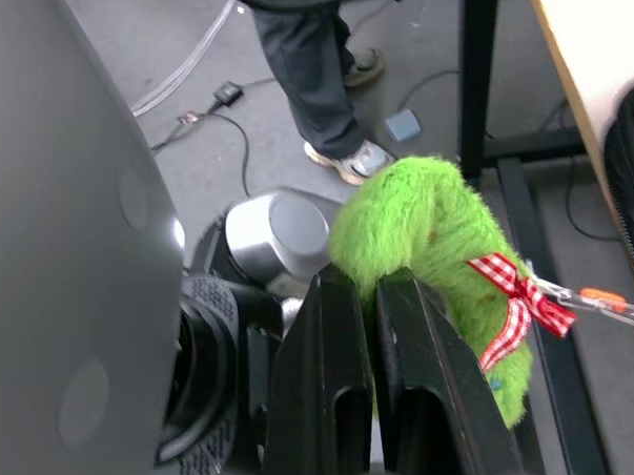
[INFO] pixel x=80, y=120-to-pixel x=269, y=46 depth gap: 0.69 metres.
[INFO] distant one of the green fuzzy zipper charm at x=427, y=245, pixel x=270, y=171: Pixel x=270, y=171.
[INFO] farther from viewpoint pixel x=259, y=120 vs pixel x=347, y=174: Pixel x=259, y=120.
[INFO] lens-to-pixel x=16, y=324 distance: 0.09 metres.
